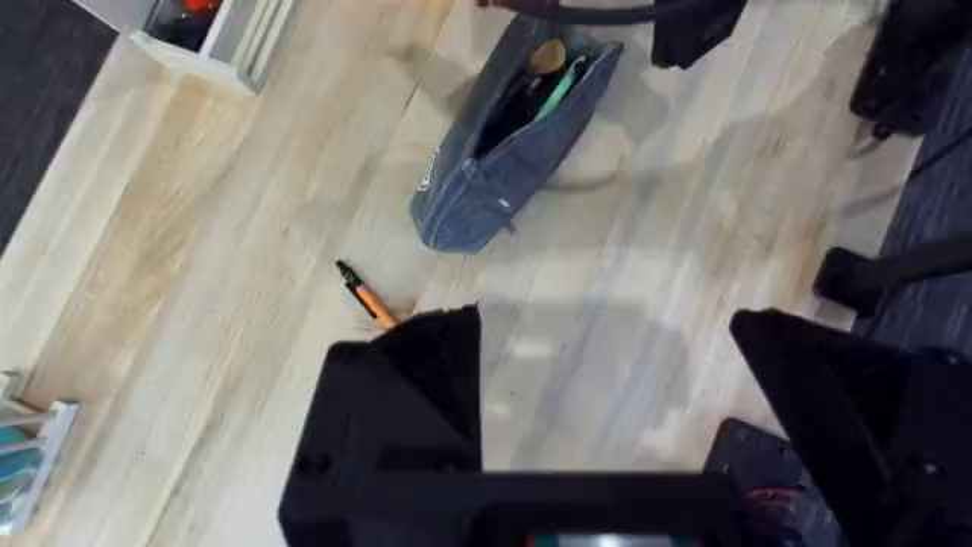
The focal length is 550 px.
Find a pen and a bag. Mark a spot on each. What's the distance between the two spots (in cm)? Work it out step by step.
Pen: at (356, 286), depth ≈ 50.8 cm
Bag: at (480, 181), depth ≈ 43.5 cm
Gap across the image ≈ 14.2 cm
Depth gap = 50.8 - 43.5 = 7.3 cm
Total distance = √(gap across the image² + depth gap²) = √(14.2² + 7.3²) = 16.0 cm
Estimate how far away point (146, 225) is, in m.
0.542
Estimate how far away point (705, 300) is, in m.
0.491
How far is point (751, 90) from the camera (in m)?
0.512
